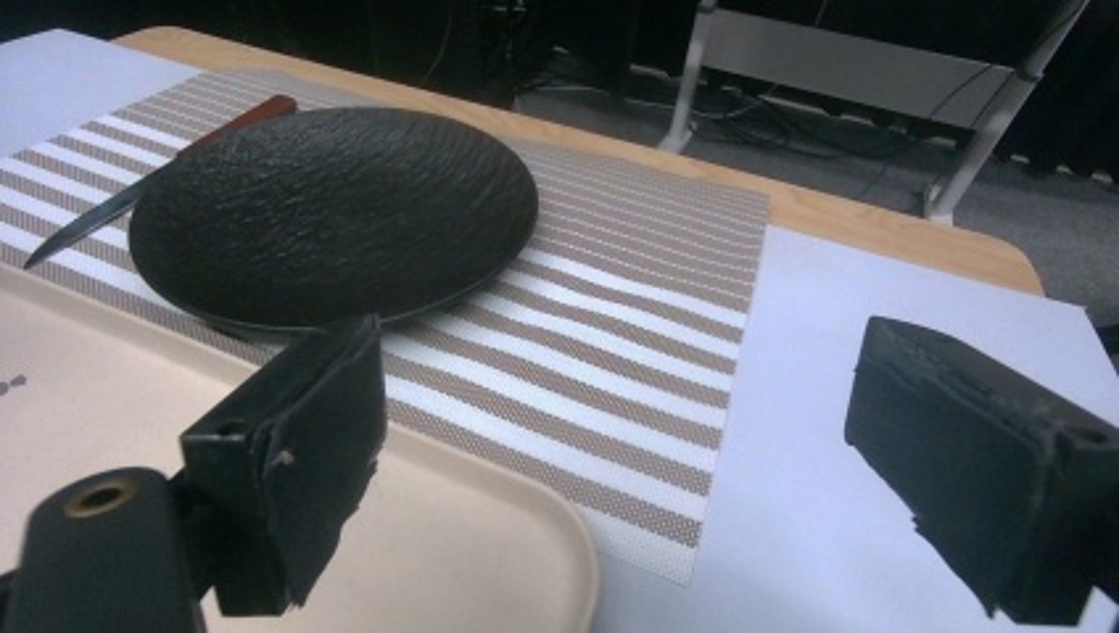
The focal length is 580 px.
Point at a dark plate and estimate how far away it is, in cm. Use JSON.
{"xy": [352, 212], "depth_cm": 32.8}
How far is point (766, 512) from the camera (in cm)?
22.4
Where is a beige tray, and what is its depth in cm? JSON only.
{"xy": [463, 557], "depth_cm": 20.0}
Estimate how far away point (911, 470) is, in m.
0.079
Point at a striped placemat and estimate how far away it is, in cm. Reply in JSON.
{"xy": [566, 375], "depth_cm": 26.4}
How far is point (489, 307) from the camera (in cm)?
29.2
